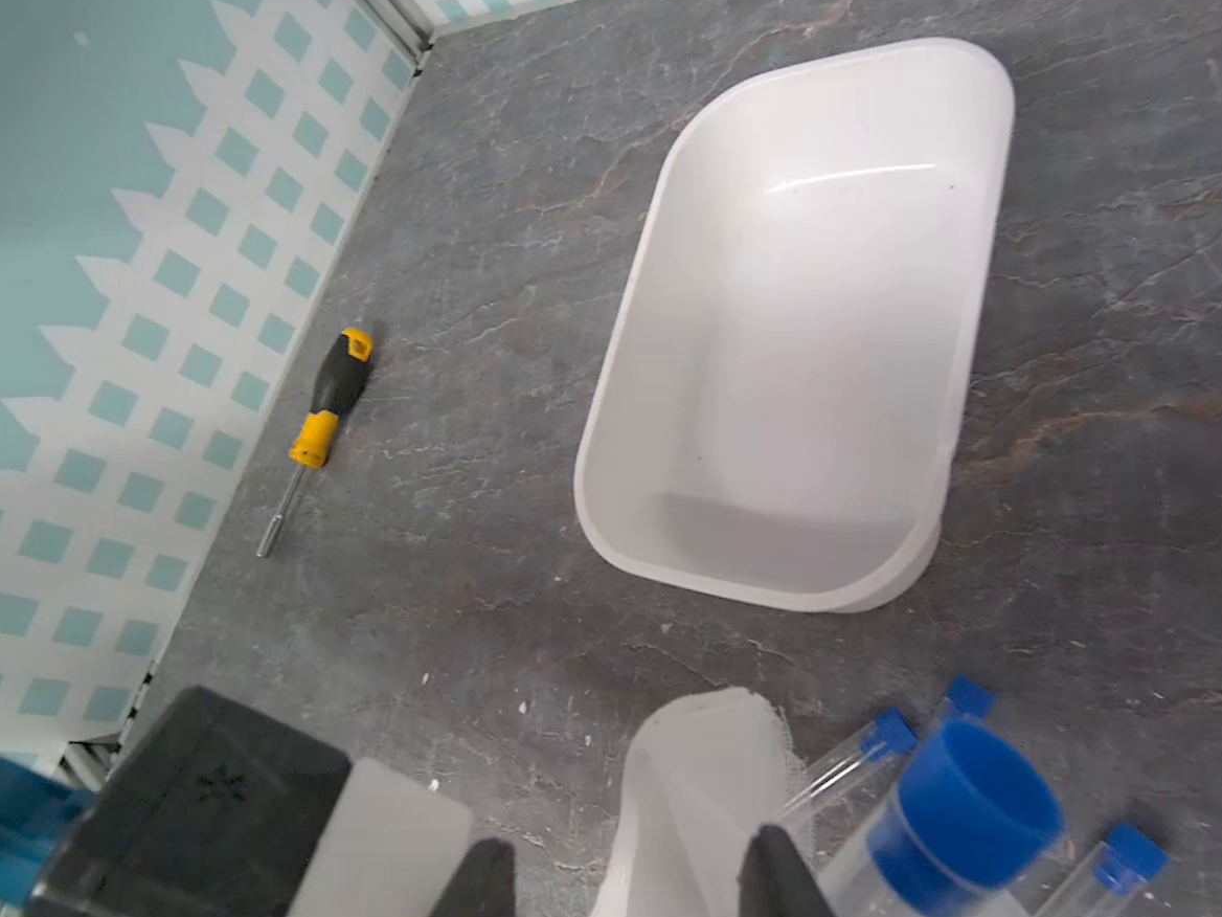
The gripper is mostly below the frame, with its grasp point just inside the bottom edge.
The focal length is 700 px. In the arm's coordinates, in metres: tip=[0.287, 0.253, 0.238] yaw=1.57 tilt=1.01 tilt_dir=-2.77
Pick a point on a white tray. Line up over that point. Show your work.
White tray: at (785, 376)
Going straight down, the gripper lands at: (918, 873)
Offset right in the picture ~ -0.028 m
Offset up in the picture ~ 0.217 m
Picture right, in the arm's axes = (cos(yaw), sin(yaw)) = (cos(1.57), sin(1.57)) = (0.001, 1.000)
Picture up, in the arm's axes = (-sin(yaw), cos(yaw)) = (-1.000, 0.001)
Move = offset right * picture right + offset up * picture up = -0.028 * (0.001, 1.000) + 0.217 * (-1.000, 0.001) = (-0.217, -0.028) m
Goal = tip + move = (0.287, 0.253) + (-0.217, -0.028) = (0.070, 0.225) m
Length of the move = sqrt((-0.217)**2 + (-0.028)**2) = 0.219 m
Lined up to begin with (within 0.02 m)? 0.219 >= 0.02, so no
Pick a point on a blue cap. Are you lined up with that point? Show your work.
Blue cap: at (1133, 856)
Going straight down, the gripper lands at: (918, 873)
Offset right in the picture ~ 0.070 m
Offset up in the picture ~ 0.006 m
Picture right, in the arm's axes = (cos(yaw), sin(yaw)) = (cos(1.57), sin(1.57)) = (0.001, 1.000)
Picture up, in the arm's axes = (-sin(yaw), cos(yaw)) = (-1.000, 0.001)
Move = offset right * picture right + offset up * picture up = 0.070 * (0.001, 1.000) + 0.006 * (-1.000, 0.001) = (-0.006, 0.070) m
Goal = tip + move = (0.287, 0.253) + (-0.006, 0.070) = (0.281, 0.323) m
Length of the move = sqrt((-0.006)**2 + 0.070**2) = 0.070 m
Lined up (within 0.02 m)? 0.070 >= 0.02, so no
